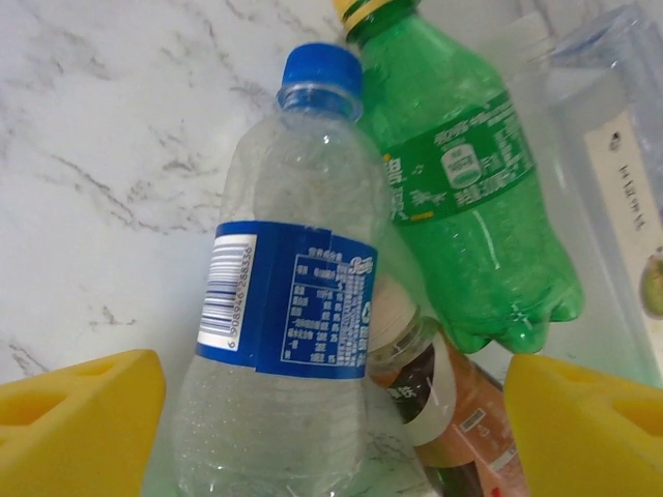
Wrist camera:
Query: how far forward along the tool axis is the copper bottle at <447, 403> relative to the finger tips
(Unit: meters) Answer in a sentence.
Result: The approach depth from the fingertips to the copper bottle at <447, 403> is about 0.041 m.
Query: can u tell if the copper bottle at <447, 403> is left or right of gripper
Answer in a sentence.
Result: Compared with the jaws, the copper bottle at <447, 403> is off to the right.
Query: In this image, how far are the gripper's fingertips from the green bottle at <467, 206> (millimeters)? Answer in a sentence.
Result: Right now, the green bottle at <467, 206> is 79 mm from the gripper tips.
